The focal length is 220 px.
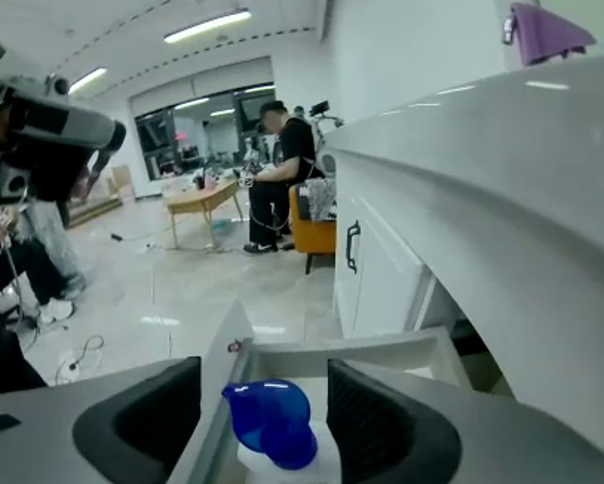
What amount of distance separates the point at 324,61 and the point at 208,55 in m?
2.128

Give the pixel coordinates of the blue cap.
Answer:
[273,420]

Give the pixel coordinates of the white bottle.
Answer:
[307, 463]

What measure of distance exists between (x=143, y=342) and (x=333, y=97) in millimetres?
4443

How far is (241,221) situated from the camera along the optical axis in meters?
2.449

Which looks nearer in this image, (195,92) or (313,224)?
(313,224)

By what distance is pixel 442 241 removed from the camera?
0.180 meters

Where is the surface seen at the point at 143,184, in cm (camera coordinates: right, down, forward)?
(-363.7, -138.3, 432.3)

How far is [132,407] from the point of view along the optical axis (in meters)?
0.047

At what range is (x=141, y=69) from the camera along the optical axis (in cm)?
298.7

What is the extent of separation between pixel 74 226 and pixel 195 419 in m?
5.394

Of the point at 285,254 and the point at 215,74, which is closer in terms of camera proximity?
the point at 285,254

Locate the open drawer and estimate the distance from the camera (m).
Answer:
[380, 354], 0.243 m

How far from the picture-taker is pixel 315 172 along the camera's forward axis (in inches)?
56.29

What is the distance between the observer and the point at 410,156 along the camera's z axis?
0.520 ft

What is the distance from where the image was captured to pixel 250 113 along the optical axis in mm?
3939

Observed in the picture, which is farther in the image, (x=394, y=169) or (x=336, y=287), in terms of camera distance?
(x=336, y=287)

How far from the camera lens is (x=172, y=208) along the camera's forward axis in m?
1.686

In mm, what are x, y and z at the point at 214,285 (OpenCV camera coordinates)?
(-564, 287, 1360)

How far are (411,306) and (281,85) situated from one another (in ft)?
14.623
